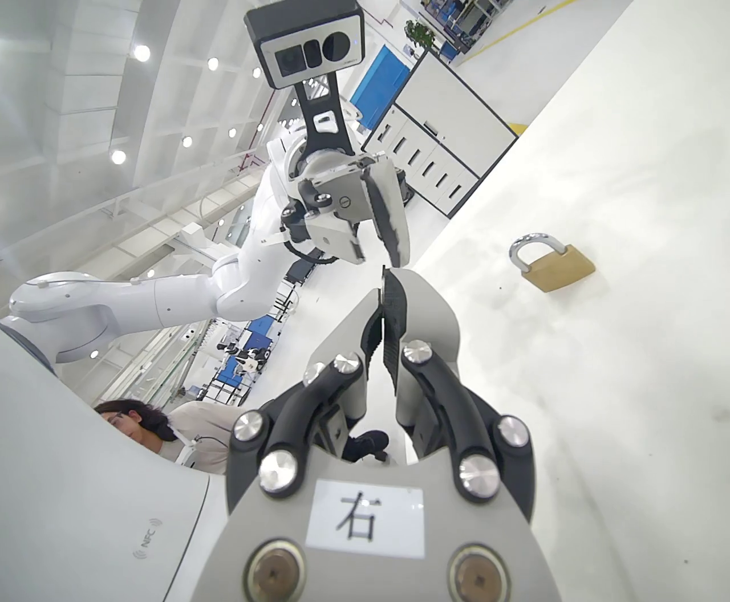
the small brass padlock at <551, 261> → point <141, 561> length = 48.5 centimeters
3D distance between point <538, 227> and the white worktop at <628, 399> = 19.0 centimeters
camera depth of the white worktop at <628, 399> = 14.2 centimeters
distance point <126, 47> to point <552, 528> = 458.5 centimeters
